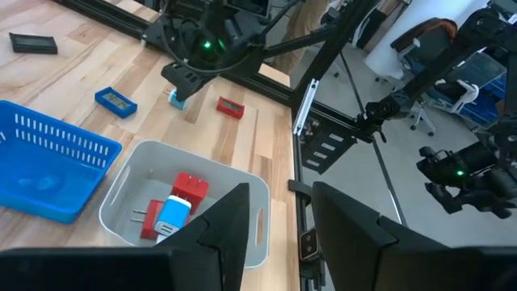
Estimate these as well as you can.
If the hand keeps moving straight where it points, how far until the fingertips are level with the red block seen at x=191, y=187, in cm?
Approximately 22.6 cm.
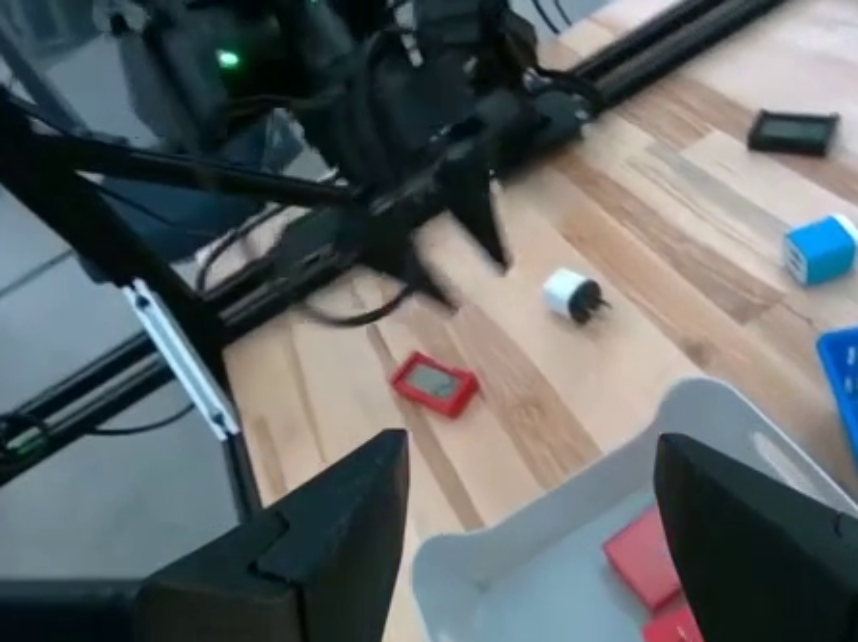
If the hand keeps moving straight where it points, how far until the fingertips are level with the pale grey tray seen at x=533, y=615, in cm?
Approximately 18.8 cm.
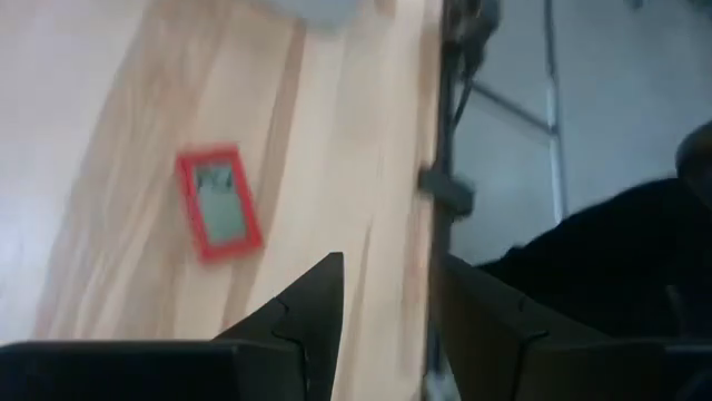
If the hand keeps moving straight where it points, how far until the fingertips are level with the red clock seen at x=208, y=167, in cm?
Approximately 10.4 cm.
